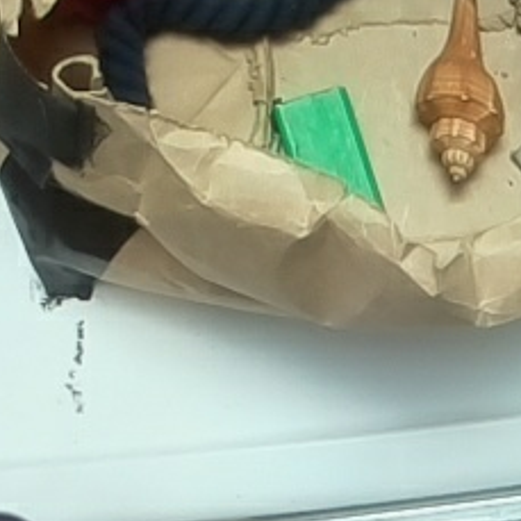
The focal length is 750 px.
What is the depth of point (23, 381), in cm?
27.2
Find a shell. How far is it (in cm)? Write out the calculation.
Pixel: (458, 94)
Edges: (417, 93), (492, 75)
Size in the image = sqrt((492 - 417)^2 + (93 - 75)^2) = 77 px
True size ≈ 2.6 cm
Distance from the camera = focal length * true size / size in the image = 750 * 2.6 / 77 = 25.3 cm
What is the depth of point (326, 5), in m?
0.27
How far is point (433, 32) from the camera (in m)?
0.27
